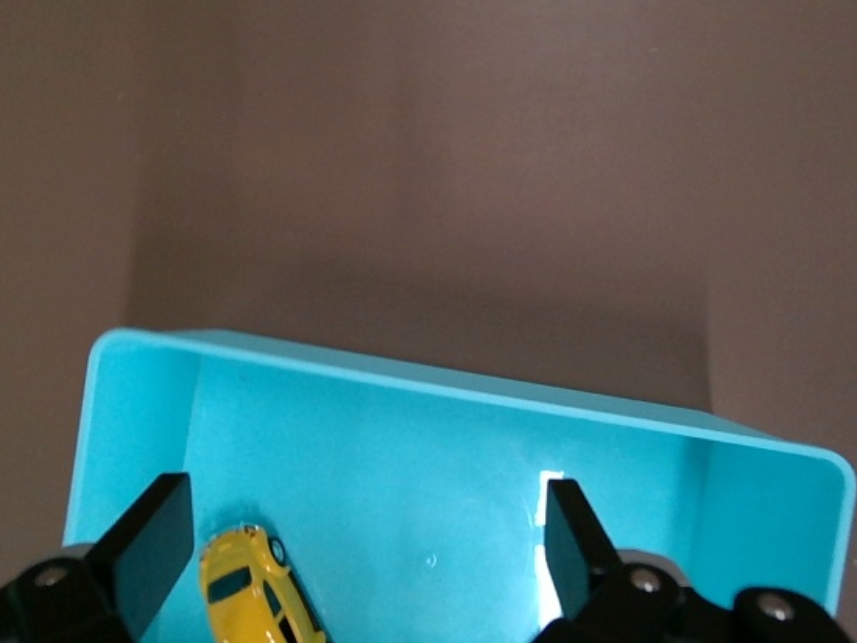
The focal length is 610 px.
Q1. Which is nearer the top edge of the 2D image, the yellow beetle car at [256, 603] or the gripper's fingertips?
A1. the gripper's fingertips

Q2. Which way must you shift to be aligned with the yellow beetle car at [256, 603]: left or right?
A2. left

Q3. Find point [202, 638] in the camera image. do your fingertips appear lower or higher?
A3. higher

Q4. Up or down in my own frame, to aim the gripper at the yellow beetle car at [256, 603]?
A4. down

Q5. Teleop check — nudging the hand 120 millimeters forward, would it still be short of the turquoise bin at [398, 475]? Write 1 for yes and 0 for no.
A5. 1

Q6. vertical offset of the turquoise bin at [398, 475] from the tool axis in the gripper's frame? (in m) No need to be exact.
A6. down: 0.08 meters

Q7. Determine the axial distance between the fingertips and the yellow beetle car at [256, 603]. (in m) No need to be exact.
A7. approx. 0.14 meters

